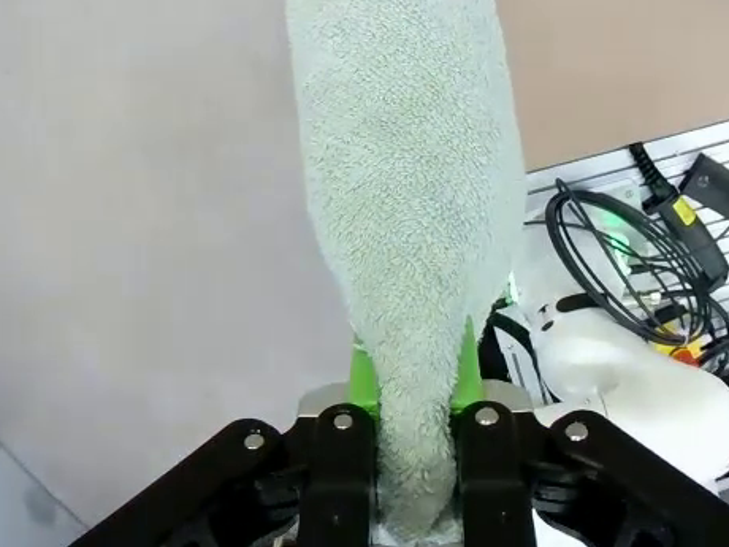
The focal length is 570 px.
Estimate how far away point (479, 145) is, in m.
0.158
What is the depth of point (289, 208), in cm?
163.2
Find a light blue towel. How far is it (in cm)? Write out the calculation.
Location: (398, 59)
Endpoints: (308, 194), (521, 161)
Apparent span = sqrt((521 - 308)^2 + (194 - 161)^2) = 216 px
Physical span ≈ 6.4 cm
Depth = focal length * physical span / apparent span = 570 * 6.4 / 216 = 16.9 cm
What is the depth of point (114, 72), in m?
1.481
